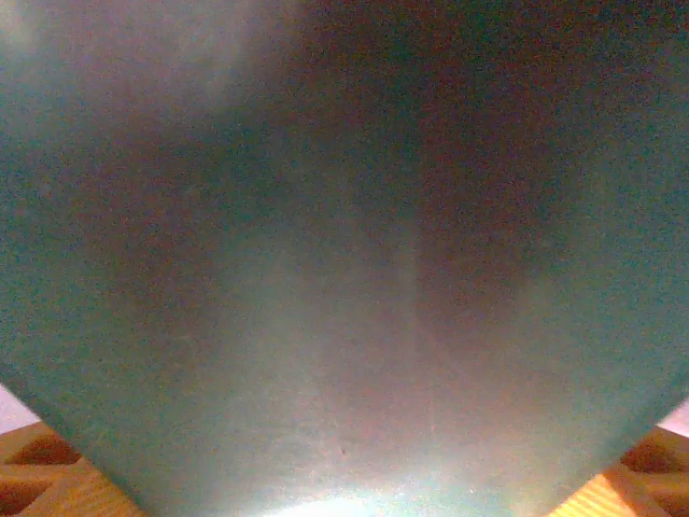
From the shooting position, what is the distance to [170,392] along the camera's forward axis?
1.92 inches

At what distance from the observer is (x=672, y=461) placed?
6.2cm

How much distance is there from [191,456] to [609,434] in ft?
0.181

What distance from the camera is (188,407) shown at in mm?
50

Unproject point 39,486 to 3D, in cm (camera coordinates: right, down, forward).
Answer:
(-4.3, 3.2, 5.8)

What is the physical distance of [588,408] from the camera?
52mm

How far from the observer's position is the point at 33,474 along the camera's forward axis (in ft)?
0.193

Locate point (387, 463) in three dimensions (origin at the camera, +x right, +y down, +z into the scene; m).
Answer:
(0.005, 0.028, 0.056)

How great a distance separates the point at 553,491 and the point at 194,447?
0.161ft

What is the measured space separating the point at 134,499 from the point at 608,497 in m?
0.065

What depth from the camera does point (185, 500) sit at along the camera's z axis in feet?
0.194

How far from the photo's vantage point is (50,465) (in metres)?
0.061

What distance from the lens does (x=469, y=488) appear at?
0.060 metres

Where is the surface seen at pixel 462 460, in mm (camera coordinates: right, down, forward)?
(16, 28, 57)

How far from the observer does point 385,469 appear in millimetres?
57
